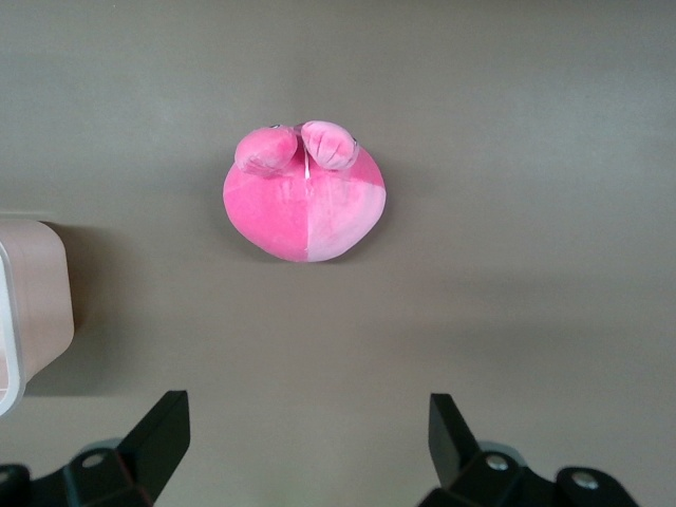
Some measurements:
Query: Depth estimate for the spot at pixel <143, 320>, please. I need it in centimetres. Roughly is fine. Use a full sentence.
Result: The distance between the lens and the spot at pixel <143, 320> is 58 centimetres.
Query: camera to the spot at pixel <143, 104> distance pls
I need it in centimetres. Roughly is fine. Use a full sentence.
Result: Measured from the camera, the spot at pixel <143, 104> is 52 centimetres away.
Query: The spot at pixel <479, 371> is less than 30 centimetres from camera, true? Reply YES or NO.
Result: NO
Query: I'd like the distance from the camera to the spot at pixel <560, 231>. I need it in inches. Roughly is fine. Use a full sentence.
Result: The spot at pixel <560, 231> appears at a camera distance of 22 inches.
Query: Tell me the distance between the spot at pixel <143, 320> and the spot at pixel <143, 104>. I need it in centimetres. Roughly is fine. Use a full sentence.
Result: The distance of the spot at pixel <143, 320> from the spot at pixel <143, 104> is about 30 centimetres.
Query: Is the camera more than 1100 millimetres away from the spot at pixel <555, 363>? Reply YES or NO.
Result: NO
